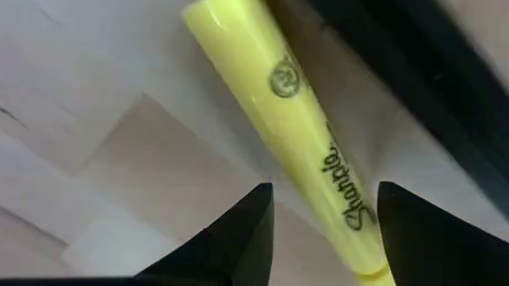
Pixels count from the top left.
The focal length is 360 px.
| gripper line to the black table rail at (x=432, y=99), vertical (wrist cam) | 0.03 metres up. |
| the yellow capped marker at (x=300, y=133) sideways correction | 0.01 metres to the left. |
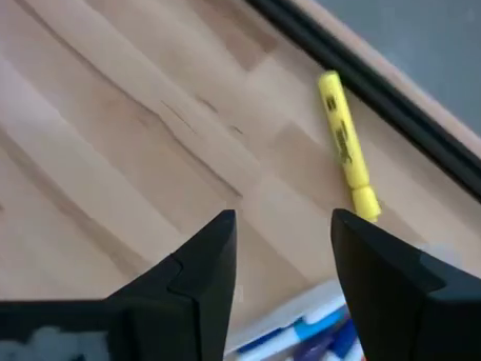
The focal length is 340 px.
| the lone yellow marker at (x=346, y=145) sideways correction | 0.06 metres to the right. |
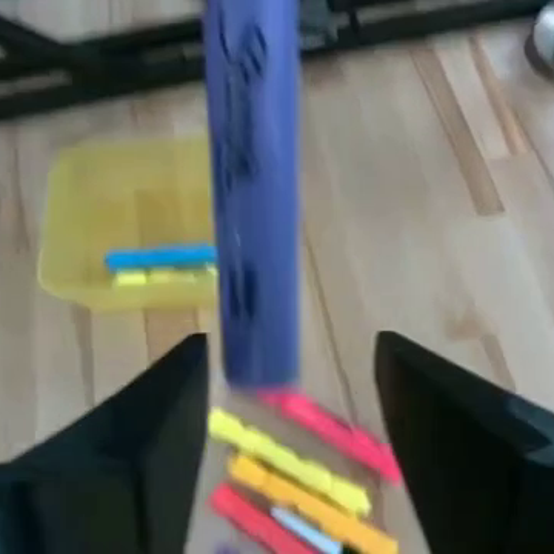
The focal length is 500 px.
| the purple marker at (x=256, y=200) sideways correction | 0.01 metres to the left. |
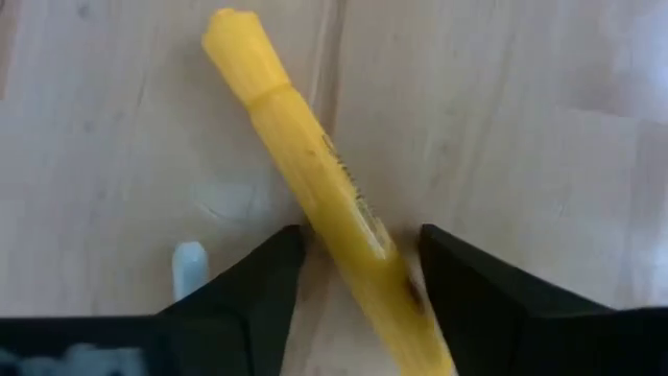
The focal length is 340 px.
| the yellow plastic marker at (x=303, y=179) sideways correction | 0.02 metres to the left. |
